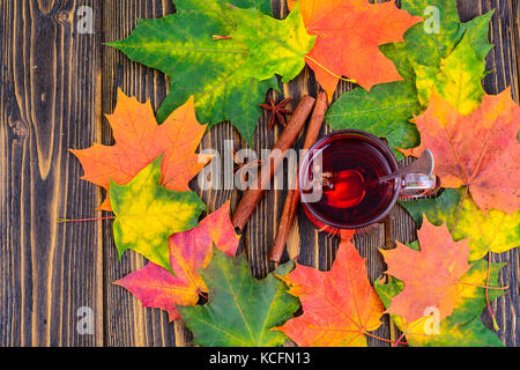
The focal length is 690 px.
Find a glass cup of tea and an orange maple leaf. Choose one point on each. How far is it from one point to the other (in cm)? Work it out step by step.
Glass cup of tea: pixel (354, 182), depth ~ 56.4 cm
Orange maple leaf: pixel (145, 146), depth ~ 57.9 cm
Difference in the image plane ~ 17.6 cm
Depth difference = 57.9 - 56.4 = 1.5 cm
Straight-line distance = sqrt(difference in the image plane**2 + depth difference**2) = sqrt(17.6**2 + 1.5**2) = 17.7 cm
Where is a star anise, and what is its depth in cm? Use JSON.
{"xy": [277, 111], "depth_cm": 58.9}
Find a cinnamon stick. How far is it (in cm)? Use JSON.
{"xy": [295, 192], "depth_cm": 58.2}
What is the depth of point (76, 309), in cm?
58.8
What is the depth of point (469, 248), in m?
0.58
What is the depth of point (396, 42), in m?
0.58
